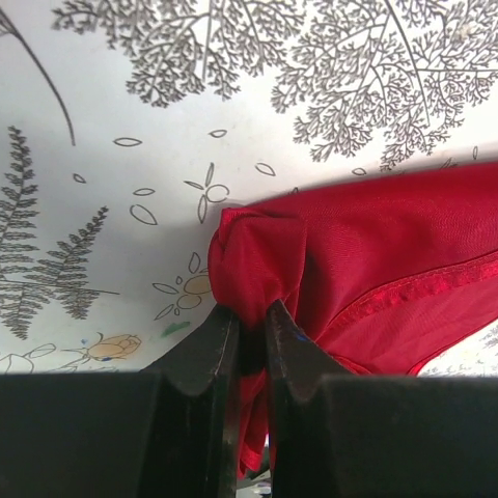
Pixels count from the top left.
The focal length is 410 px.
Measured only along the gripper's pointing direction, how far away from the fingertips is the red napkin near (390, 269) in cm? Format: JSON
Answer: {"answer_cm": 2.5}
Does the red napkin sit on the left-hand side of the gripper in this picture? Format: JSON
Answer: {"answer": false}
